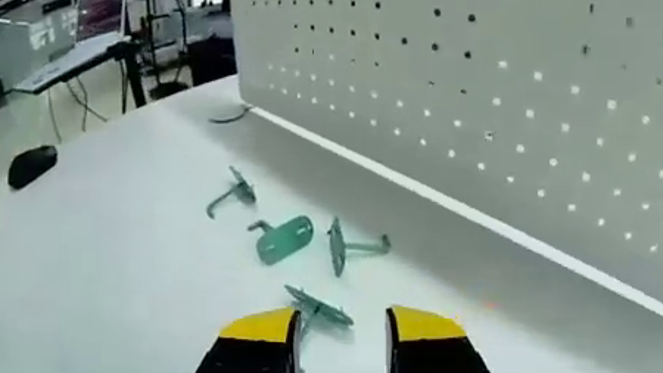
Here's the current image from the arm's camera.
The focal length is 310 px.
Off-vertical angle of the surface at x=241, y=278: 90°
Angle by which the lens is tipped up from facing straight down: 53°
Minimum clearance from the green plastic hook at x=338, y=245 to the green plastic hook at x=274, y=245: 1.3 cm
